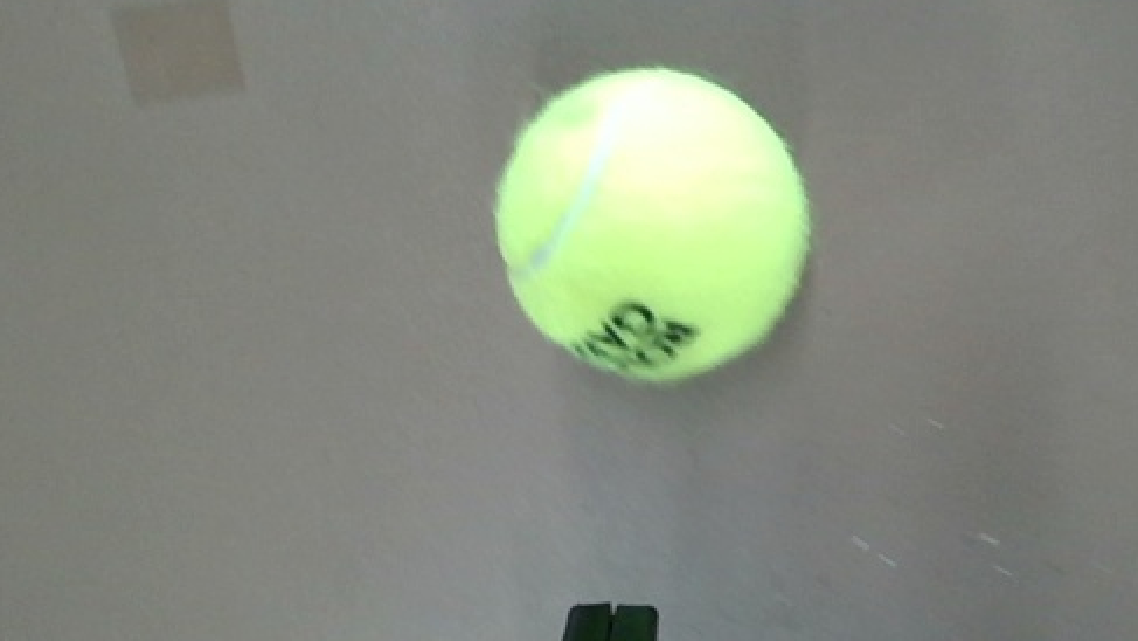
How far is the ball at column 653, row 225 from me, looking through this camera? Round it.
About 7in.
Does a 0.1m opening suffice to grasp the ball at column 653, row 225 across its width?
Yes.
